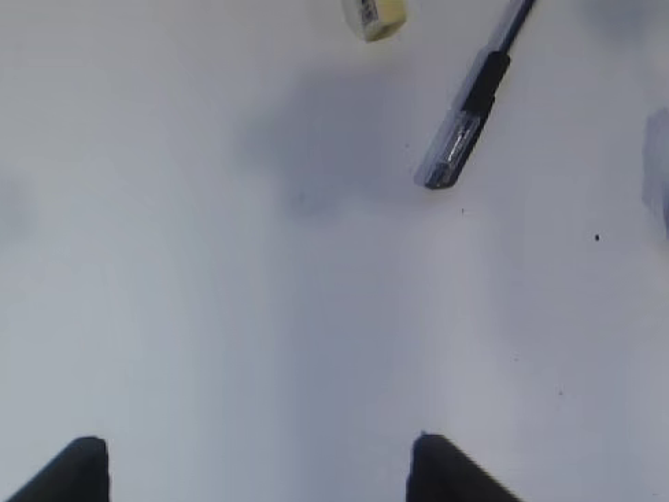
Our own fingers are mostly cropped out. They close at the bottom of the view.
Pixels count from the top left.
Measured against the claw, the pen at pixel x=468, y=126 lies right.
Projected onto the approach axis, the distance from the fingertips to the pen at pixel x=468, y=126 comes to 21.8 centimeters.
